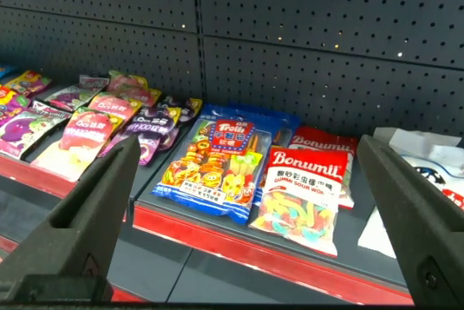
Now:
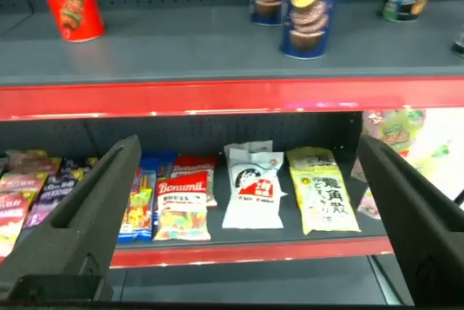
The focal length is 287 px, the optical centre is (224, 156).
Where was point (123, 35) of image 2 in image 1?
out of view
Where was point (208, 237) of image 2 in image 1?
[333, 252]
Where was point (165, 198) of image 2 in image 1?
[280, 172]
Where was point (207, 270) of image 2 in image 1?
[289, 287]
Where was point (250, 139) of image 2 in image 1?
[421, 129]
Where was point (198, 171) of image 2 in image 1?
[332, 151]
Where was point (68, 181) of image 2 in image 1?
[161, 118]
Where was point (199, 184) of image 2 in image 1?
[334, 168]
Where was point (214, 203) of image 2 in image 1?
[350, 203]
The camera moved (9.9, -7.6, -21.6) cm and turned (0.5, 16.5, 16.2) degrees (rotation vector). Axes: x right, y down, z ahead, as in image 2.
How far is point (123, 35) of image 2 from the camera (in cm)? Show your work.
Match in image 1: out of view, so can't triangulate
Depth by eye ≈ 45.4 cm
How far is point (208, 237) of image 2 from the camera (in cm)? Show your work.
Match in image 1: (333, 252)
Lens distortion: small
Without the rotation = (333, 252) rotated by (-0.5, -16.5, -16.2) degrees = (267, 227)
Disparity in x = 267 - 208 = 59 px
Pixels from centre = 267 - 224 = 43 px
Depth = (focal length × move right - pixels from centre × move ahead) / disparity = (287 × 9.9 - 43 × (-21.6)) / 59 = (2841.3 - (-928.8)) / 59 = 3770.1 / 59 = 63.9 cm
